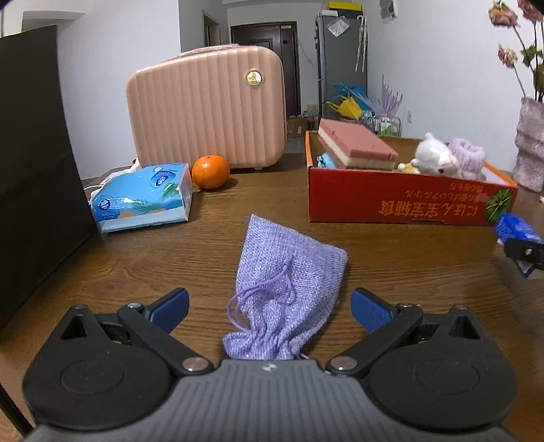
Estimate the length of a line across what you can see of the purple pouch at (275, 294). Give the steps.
Actual size ~ 7.4 cm
Endpoints: (235, 284), (333, 309)
Size in pixels = sqrt((333 - 235)**2 + (309 - 284)**2) = 101 px
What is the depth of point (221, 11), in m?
3.011
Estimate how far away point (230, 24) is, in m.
3.415
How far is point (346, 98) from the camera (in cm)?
233.7
